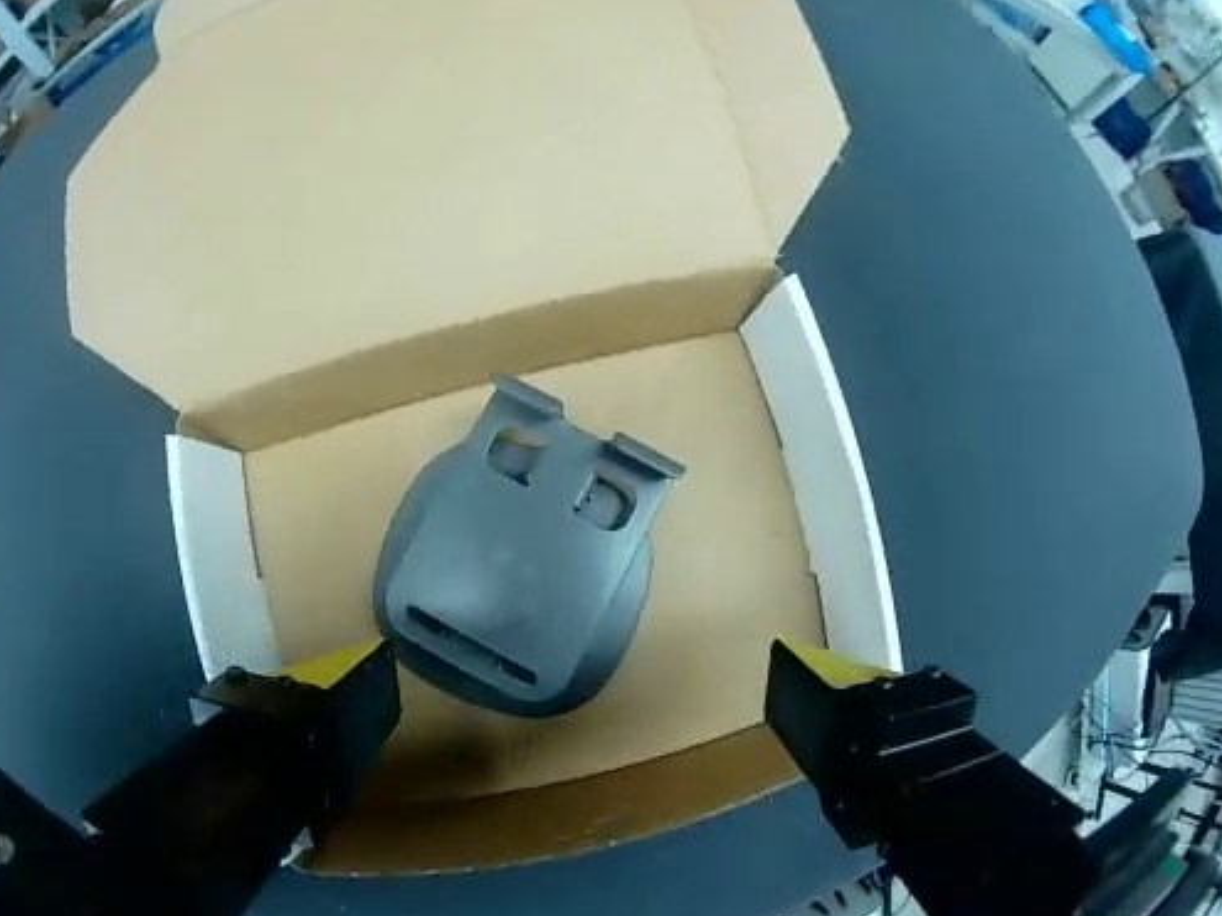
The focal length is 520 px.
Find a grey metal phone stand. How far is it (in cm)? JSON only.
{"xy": [514, 566], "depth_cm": 14.8}
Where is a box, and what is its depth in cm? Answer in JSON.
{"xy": [216, 564], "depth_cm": 13.3}
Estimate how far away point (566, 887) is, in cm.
15.0
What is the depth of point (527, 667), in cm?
14.6
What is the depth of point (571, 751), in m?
0.158
